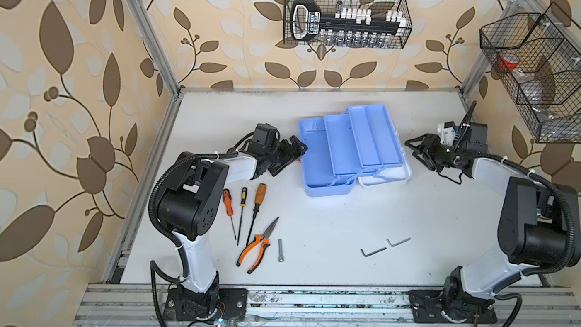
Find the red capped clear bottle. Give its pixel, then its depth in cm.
(510, 63), 82.1 cm
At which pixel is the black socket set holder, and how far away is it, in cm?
(347, 26), 85.2 cm
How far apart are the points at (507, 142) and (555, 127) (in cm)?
40.3
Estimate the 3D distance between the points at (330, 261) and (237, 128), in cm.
43.7
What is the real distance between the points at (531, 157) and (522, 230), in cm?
57.9
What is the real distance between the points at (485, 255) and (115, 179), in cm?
95.8
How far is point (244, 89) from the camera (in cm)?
124.6
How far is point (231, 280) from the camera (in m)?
0.814
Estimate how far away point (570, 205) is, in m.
0.480
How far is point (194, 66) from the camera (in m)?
1.181
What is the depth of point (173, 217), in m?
0.520
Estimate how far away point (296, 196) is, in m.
0.951
